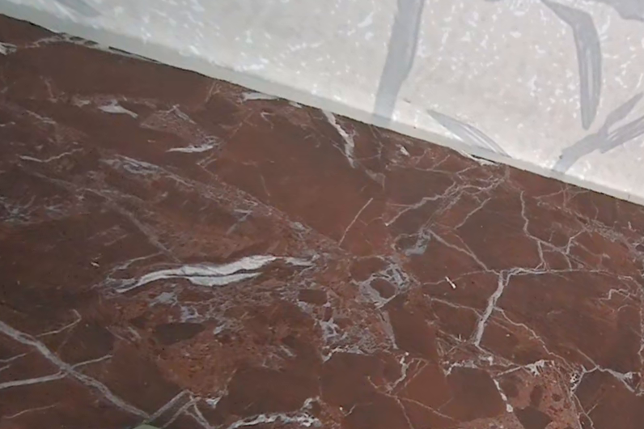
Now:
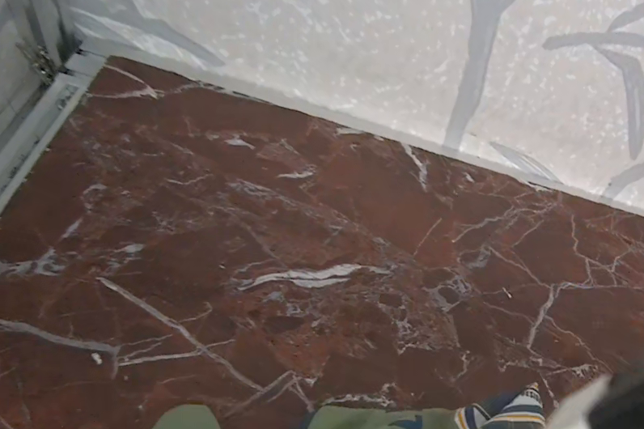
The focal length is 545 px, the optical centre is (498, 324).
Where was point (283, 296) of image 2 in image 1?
[176, 298]
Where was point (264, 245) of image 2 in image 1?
[151, 236]
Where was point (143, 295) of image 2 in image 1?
out of view
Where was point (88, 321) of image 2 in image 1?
out of view
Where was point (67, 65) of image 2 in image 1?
out of view
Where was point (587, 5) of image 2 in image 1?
out of view
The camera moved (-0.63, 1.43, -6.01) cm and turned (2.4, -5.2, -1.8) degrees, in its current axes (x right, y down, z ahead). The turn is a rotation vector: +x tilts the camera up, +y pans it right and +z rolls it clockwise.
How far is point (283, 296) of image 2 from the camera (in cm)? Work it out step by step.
In image 1: (176, 298)
Lens distortion: small
Without the rotation = (176, 298) rotated by (-2.4, 5.2, 1.8) degrees = (240, 313)
Disparity in x = 240 - 283 = -43 px
Pixels from centre = 240 - 498 = -258 px
Depth = (focal length * move right - pixels from centre * move ahead) / disparity = (545 * (-0.63) - (-258) * (-6.01)) / (-43) = (-343.35 - 1550.58) / (-43) = -1893.93 / (-43) = 44.0 cm
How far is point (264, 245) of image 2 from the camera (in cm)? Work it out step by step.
In image 1: (151, 236)
Lens distortion: small
Without the rotation = (151, 236) rotated by (-2.4, 5.2, 1.8) degrees = (221, 254)
Disparity in x = 221 - 264 = -43 px
Pixels from centre = 221 - 498 = -277 px
Depth = (focal length * move right - pixels from centre * move ahead) / disparity = (545 * (-0.63) - (-277) * (-6.01)) / (-43) = (-343.35 - 1664.77) / (-43) = -2008.12 / (-43) = 46.7 cm
